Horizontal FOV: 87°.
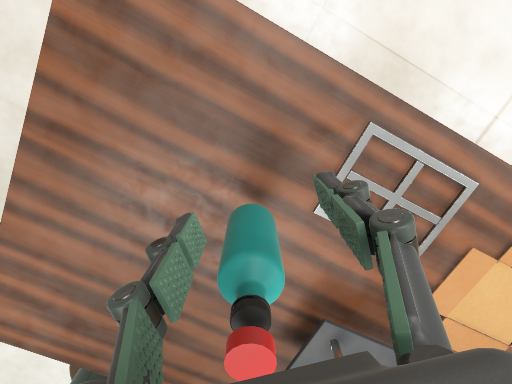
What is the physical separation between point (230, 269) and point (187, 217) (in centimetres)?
6.0

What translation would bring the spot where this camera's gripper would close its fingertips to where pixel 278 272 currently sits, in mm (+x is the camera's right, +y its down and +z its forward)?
(16, 46, 44)

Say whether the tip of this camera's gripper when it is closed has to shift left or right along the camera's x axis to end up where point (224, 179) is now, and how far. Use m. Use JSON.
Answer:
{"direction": "left", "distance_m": 0.044}

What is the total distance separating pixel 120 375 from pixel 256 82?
313mm

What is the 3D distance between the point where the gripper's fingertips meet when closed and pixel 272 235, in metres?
0.090

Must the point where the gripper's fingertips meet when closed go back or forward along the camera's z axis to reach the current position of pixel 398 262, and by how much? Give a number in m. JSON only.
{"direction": "back", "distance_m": 0.087}

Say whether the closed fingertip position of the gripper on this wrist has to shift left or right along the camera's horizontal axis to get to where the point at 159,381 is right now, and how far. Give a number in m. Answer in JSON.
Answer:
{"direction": "left", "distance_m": 0.035}

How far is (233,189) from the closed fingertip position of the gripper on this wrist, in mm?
205

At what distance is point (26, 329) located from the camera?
44.5 cm

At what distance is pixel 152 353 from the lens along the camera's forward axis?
0.099 meters

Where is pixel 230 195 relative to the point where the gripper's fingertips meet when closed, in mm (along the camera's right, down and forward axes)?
(-36, -13, 204)

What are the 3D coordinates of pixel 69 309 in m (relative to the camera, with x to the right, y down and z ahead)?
(-0.298, 0.188, 0.433)

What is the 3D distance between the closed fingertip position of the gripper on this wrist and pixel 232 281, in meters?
0.067

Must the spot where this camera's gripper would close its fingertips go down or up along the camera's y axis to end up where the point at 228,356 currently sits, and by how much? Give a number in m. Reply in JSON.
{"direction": "down", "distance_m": 0.074}

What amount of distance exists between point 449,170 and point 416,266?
344 mm

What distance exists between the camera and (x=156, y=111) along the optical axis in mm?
336

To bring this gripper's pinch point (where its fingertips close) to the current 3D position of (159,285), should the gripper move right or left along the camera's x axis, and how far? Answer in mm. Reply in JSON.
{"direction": "left", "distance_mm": 44}

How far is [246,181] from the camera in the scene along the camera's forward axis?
36.7 centimetres

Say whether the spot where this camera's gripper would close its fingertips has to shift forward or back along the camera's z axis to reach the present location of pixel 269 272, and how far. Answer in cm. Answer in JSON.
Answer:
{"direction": "forward", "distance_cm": 4.0}

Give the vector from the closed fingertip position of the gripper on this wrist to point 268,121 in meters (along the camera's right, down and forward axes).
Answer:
(0.014, -0.107, 0.172)
